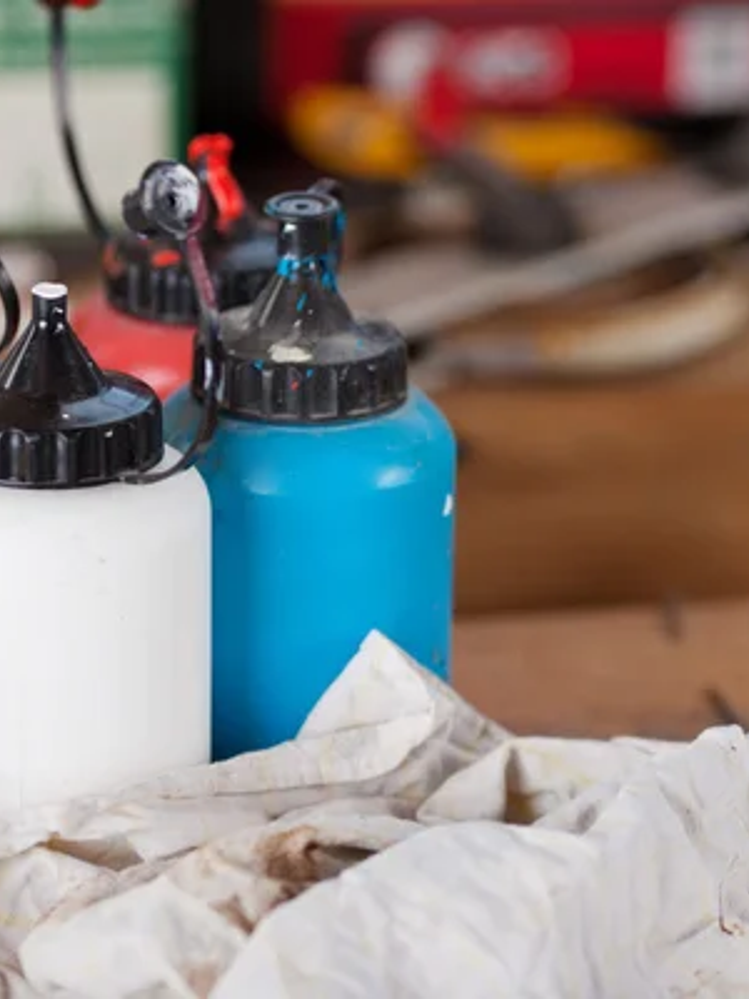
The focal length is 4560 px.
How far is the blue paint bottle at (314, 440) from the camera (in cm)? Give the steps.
Edges: (282, 192), (307, 715)
Actual size ≈ 16.4 cm
Size in pixels = √((307 - 282)² + (715 - 192)²) = 524 px
Distance from the camera = focal length × actual size / size in pixels = 4560 × 16.4 / 524 = 142.7 cm
